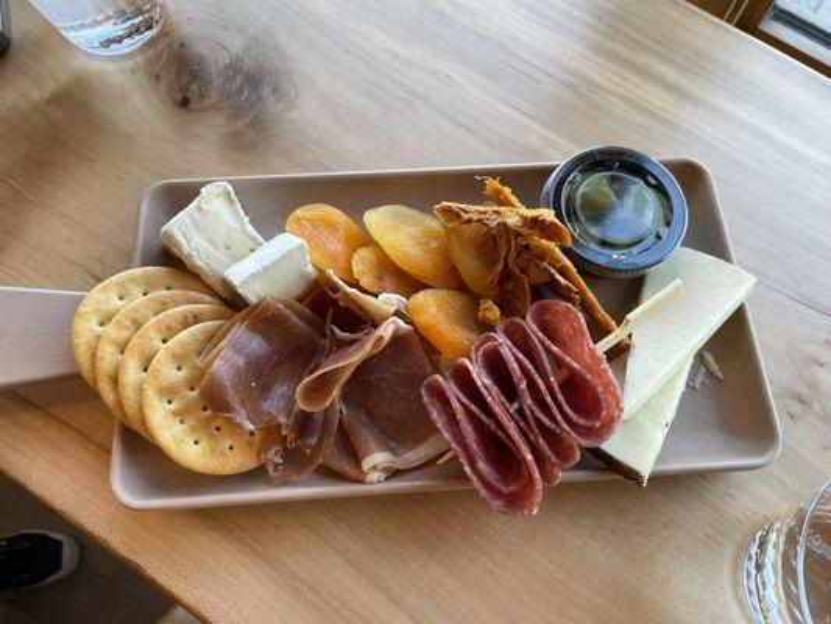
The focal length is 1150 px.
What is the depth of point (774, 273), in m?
0.53
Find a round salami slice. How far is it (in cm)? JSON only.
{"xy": [484, 442], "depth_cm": 44.7}
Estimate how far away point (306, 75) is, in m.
0.57
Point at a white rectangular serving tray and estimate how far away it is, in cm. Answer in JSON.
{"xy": [270, 202], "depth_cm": 52.0}
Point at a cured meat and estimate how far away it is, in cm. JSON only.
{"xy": [526, 404], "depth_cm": 43.9}
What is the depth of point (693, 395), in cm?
49.1
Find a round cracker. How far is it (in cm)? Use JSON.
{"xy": [190, 412], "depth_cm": 46.0}
